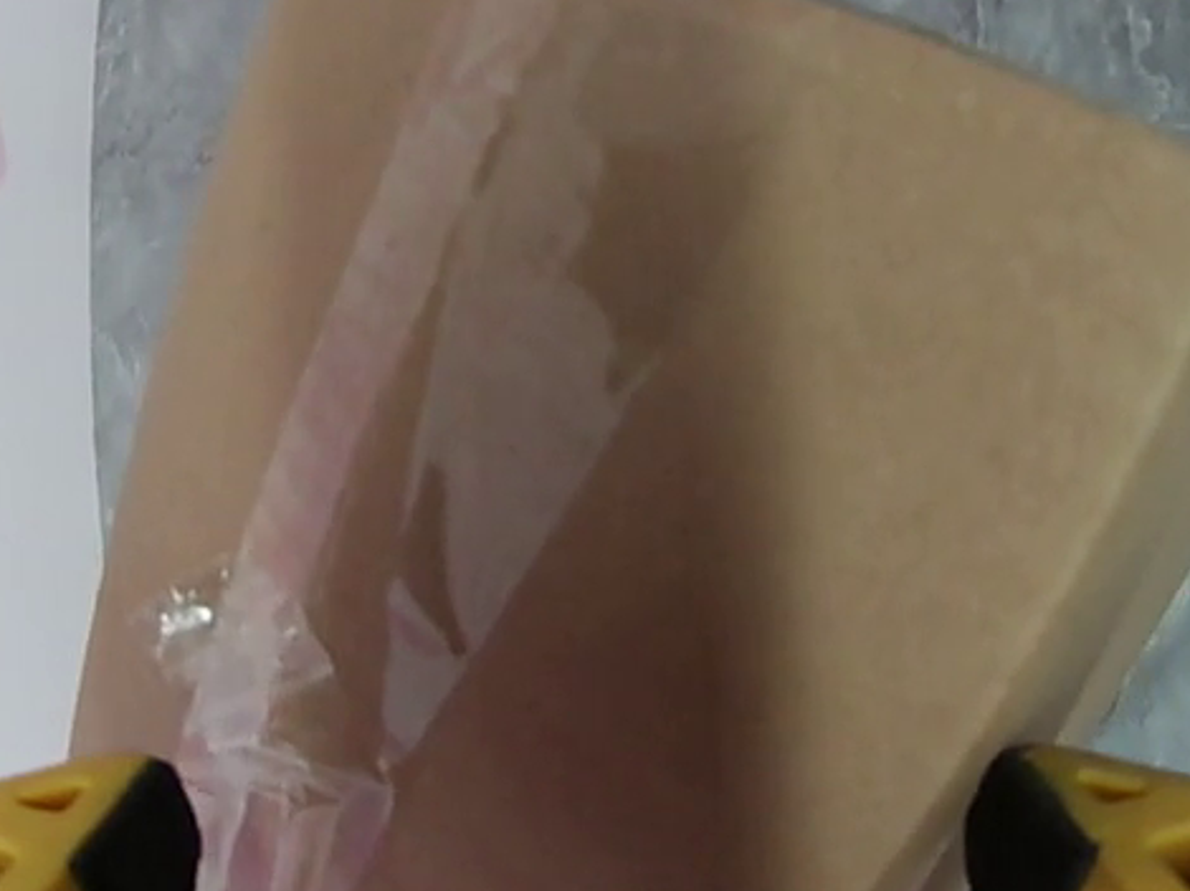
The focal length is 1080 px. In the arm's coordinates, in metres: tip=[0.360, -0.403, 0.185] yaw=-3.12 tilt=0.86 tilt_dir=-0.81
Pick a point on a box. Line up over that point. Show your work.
Box: at (707, 413)
Where the gripper would land: (683, 779)
Gap right in the image ≈ 0.002 m
Gap up in the image ≈ 0.038 m
Image right, in the arm's axes = (cos(yaw), sin(yaw)) = (cos(-3.12), sin(-3.12)) = (-1.000, -0.022)
Image up, in the arm's axes = (-sin(yaw), cos(yaw)) = (0.022, -1.000)
Move = gap right · image right + gap up · image up = 0.002 · (-1.000, -0.022) + 0.038 · (0.022, -1.000) = (-0.001, -0.038) m
Target = tip + move = (0.360, -0.403) + (-0.001, -0.038) = (0.359, -0.441) m
Distance to move = √((-0.001)² + (-0.038)²) = 0.038 m
Lined up before moving (within 0.02 m)? 0.038 ≥ 0.02, so no
